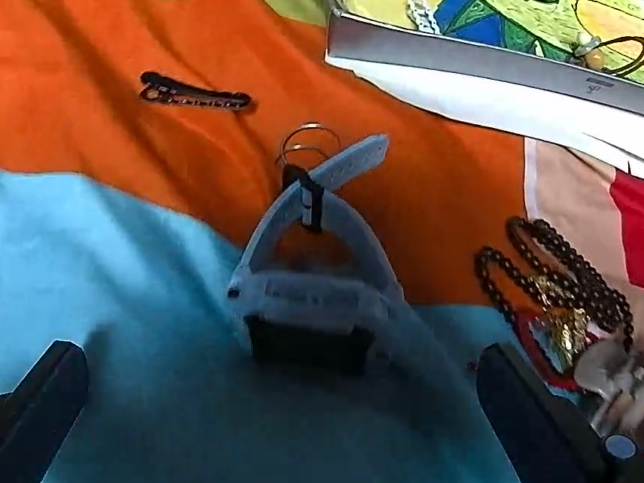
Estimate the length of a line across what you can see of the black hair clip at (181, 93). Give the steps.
Physical size ≈ 5.7 cm
Endpoints: (141, 84), (249, 110)
Size in pixels = √((249 - 141)² + (110 - 84)²) = 111 px
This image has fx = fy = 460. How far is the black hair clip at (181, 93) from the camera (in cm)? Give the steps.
Distance = focal length × physical size / size in pixels = 460 × 5.7 / 111 = 23.6 cm
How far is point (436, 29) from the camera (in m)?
0.277
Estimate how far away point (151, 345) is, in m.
0.127
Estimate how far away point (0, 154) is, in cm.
15.8
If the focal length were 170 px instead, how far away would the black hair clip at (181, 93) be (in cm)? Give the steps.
Distance = focal length × physical size / size in pixels = 170 × 5.7 / 111 = 8.7 cm
